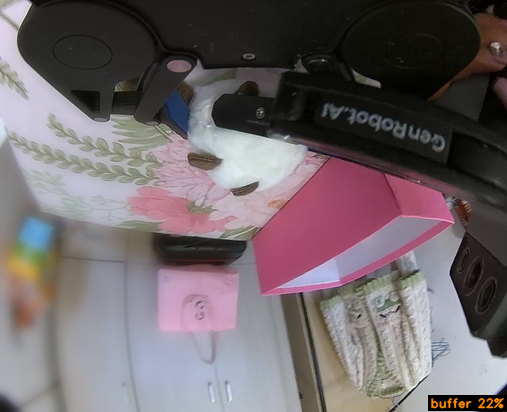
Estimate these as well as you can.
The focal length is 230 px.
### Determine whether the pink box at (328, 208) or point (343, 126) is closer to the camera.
Point (343, 126)

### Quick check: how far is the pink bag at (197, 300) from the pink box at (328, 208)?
73.0cm

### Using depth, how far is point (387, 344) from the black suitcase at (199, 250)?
92.8cm

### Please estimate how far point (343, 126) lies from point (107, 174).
25.7cm

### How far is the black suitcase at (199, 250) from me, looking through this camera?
82.4cm

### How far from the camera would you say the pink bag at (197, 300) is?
79.9cm

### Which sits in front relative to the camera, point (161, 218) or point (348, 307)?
Point (161, 218)

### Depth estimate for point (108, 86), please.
6.0cm

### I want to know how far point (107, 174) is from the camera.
23.7cm

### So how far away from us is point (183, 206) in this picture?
31.6cm

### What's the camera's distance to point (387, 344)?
74.0cm

